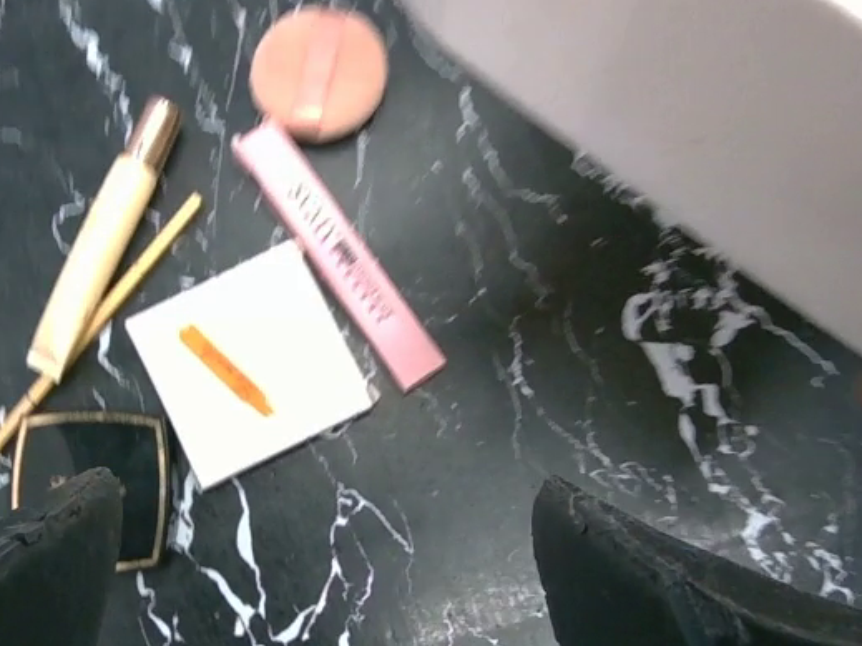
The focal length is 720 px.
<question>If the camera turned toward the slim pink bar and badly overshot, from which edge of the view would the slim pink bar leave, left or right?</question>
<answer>Right.</answer>
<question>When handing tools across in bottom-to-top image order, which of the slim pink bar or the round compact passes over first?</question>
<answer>The slim pink bar.</answer>
